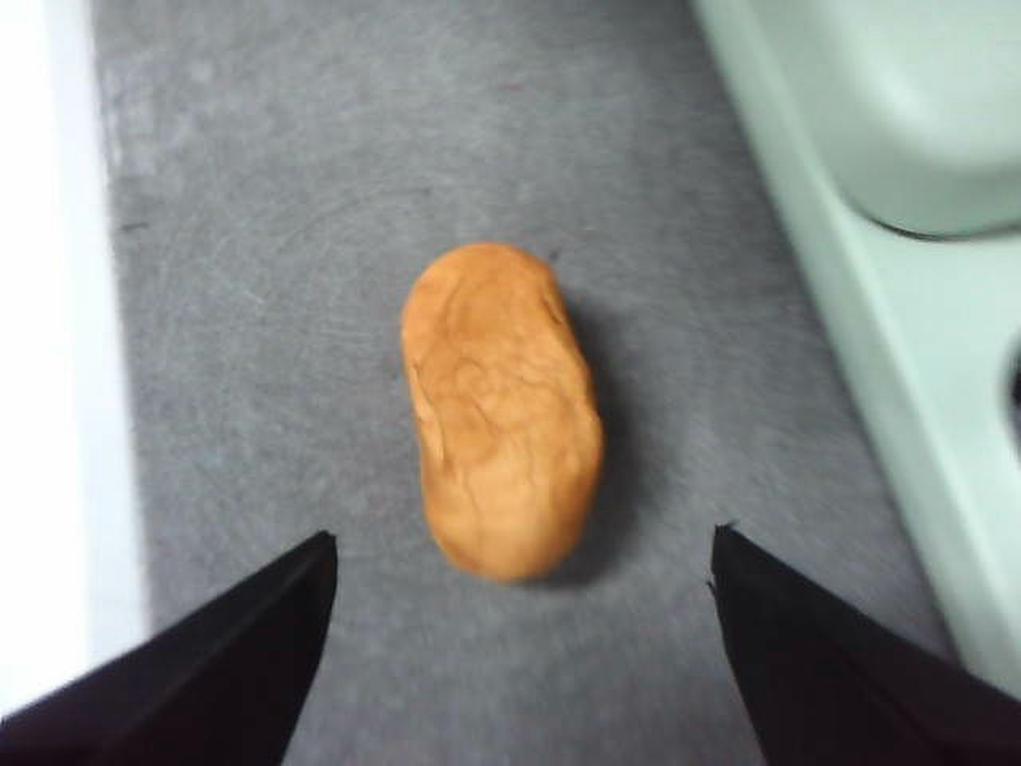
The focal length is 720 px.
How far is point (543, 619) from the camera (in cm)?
20.7
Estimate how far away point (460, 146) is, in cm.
25.3
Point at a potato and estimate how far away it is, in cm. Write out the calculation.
Pixel: (500, 406)
Edges: (481, 243), (529, 578)
Apparent size = √((529 - 481)² + (578 - 243)²) = 338 px
True size ≈ 9.0 cm
Distance from the camera = focal length × true size / apparent size = 720 × 9.0 / 338 = 19.2 cm
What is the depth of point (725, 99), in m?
0.255
